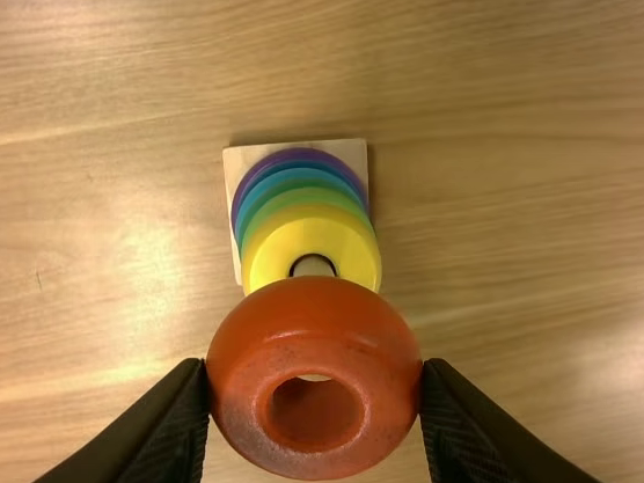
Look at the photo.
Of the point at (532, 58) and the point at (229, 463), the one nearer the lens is the point at (532, 58).
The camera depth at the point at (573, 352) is 13.1 inches.
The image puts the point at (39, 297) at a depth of 11.3 inches.
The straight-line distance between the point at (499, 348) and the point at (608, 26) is 8.7 inches.
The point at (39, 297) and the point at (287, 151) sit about 7.4 inches from each other.
